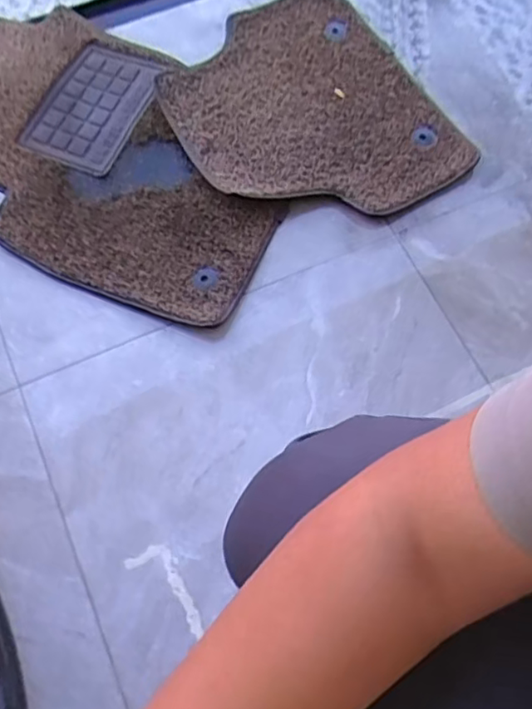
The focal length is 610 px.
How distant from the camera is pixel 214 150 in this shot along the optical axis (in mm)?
988

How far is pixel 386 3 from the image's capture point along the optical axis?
108.0 centimetres

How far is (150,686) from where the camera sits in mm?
717

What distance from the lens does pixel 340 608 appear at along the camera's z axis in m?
0.295

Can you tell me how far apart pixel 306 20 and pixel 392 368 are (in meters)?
0.666

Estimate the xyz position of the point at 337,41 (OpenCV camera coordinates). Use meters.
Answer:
(0.123, -0.540, 1.076)

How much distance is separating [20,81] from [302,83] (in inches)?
18.52

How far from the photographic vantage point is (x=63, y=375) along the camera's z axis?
861 mm

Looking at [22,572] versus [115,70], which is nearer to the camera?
[22,572]

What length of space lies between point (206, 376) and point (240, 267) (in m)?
0.176

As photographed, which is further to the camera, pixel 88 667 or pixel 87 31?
pixel 87 31

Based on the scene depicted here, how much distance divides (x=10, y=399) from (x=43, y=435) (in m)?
0.074

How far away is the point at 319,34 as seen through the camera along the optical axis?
108.6 cm

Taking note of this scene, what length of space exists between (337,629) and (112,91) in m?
0.995

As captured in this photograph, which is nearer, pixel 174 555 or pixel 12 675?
pixel 12 675

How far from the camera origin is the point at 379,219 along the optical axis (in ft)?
3.079

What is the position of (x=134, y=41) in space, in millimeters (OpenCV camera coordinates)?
(-233, -553, 1104)

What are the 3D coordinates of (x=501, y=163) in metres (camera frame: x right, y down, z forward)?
(0.361, -0.292, 0.946)

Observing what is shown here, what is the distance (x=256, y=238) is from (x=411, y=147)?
28.9cm

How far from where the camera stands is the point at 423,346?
86.0cm

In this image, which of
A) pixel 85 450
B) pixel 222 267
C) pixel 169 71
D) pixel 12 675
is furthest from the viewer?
pixel 169 71

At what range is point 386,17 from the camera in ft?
3.506

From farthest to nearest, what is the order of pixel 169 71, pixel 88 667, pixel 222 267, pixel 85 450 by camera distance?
pixel 169 71 → pixel 222 267 → pixel 85 450 → pixel 88 667
